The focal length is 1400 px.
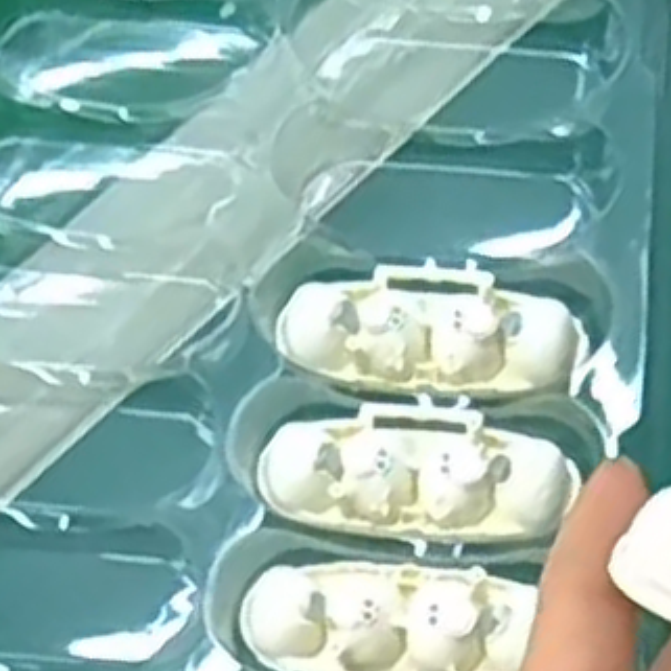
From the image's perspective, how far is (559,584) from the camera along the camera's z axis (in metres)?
0.215

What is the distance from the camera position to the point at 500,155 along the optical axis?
318 millimetres

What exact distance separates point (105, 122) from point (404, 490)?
0.367ft

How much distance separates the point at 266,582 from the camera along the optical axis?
0.918 ft

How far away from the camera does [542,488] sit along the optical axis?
281 mm

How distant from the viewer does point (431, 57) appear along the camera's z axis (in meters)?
0.331

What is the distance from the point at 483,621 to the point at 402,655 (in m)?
0.018

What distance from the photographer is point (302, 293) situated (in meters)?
0.300

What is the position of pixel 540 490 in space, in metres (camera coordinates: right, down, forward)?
(0.042, 0.031, 0.282)

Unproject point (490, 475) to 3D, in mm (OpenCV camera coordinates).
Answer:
(31, 28, 278)

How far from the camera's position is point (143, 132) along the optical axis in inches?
12.93

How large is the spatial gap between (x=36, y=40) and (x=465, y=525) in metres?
0.161

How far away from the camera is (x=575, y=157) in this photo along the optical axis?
12.42 inches

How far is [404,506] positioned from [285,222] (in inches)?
2.83

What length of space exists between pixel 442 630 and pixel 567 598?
0.187ft

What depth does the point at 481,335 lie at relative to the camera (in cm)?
28.9

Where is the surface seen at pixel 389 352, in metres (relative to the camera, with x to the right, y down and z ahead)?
(0.011, 0.004, 0.292)

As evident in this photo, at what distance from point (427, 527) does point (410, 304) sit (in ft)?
0.163
